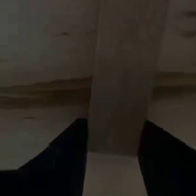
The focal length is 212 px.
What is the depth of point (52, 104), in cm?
10.3
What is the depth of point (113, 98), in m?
0.100
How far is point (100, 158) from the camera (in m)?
0.112
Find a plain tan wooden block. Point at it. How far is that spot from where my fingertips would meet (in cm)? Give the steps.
Where the fingertips would meet: pixel (113, 126), depth ≈ 10.9 cm
Plain tan wooden block: pixel (125, 69), depth ≈ 9.7 cm
Forward = object depth − fingertip depth = 9.7 − 10.9 = -1.2 cm
Right of the fingertips ≈ 0.4 cm
Down from the fingertips ≈ -2.8 cm
Total distance = √(forward² + right² + down²) = √((-1.2)² + 0.4² + (-2.8)²) = 3.1 cm
